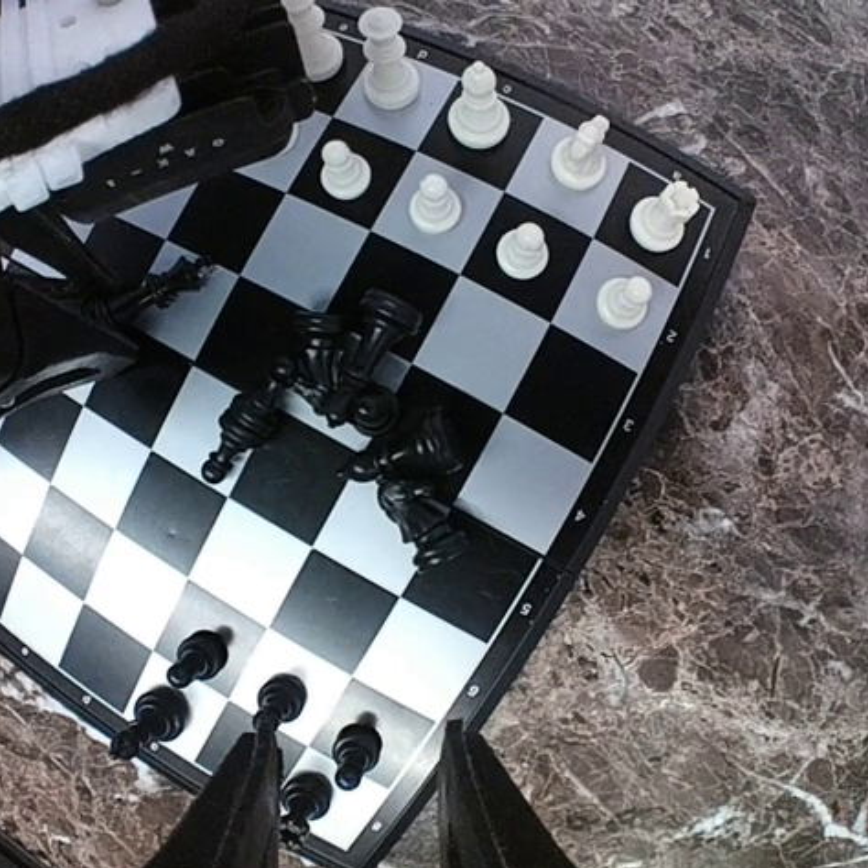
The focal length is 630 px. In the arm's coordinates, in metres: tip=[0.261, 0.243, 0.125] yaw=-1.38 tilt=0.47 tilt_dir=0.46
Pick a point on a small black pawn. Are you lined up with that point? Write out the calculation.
Small black pawn: at (160, 709)
Where the gripper would land: (402, 610)
Error right in the picture ≈ -0.082 m
Error up in the picture ≈ -0.039 m
Picture right, in the arm's axes = (cos(yaw), sin(yaw)) = (cos(-1.38), sin(-1.38)) = (0.190, -0.982)
Picture up, in the arm's axes = (-sin(yaw), cos(yaw)) = (0.982, 0.190)
Move = error right × picture right + error up × picture up = -0.082 × (0.190, -0.982) + (-0.039) × (0.982, 0.190) = (-0.054, 0.073) m
Goal = tip + move = (0.261, 0.243) + (-0.054, 0.073) = (0.207, 0.316) m
Length of the move = √((-0.054)² + 0.073²) = 0.091 m
Lined up (within 0.02 m)? 0.091 ≥ 0.02, so no
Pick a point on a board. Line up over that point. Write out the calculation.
Board: at (86, 550)
Where the gripper would land: (402, 610)
Error right in the picture ≈ -0.111 m
Error up in the picture ≈ 0.014 m
Picture right, in the arm's axes = (cos(yaw), sin(yaw)) = (cos(-1.38), sin(-1.38)) = (0.190, -0.982)
Picture up, in the arm's axes = (-sin(yaw), cos(yaw)) = (0.982, 0.190)
Move = error right × picture right + error up × picture up = -0.111 × (0.190, -0.982) + 0.014 × (0.982, 0.190) = (-0.007, 0.112) m
Goal = tip + move = (0.261, 0.243) + (-0.007, 0.112) = (0.254, 0.355) m
Length of the move = √((-0.007)² + 0.112²) = 0.112 m
Lined up to begin with (within 0.02 m)? 0.112 ≥ 0.02, so no
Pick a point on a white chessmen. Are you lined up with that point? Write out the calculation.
White chessmen: at (477, 118)
Where the gripper would land: (402, 610)
Error right in the picture ≈ 0.026 m
Error up in the picture ≈ 0.152 m
Picture right, in the arm's axes = (cos(yaw), sin(yaw)) = (cos(-1.38), sin(-1.38)) = (0.190, -0.982)
Picture up, in the arm's axes = (-sin(yaw), cos(yaw)) = (0.982, 0.190)
Move = error right × picture right + error up × picture up = 0.026 × (0.190, -0.982) + 0.152 × (0.982, 0.190) = (0.154, 0.003) m
Goal = tip + move = (0.261, 0.243) + (0.154, 0.003) = (0.415, 0.246) m
Length of the move = √(0.154² + 0.003²) = 0.154 m
Lined up (within 0.02 m)? 0.154 ≥ 0.02, so no
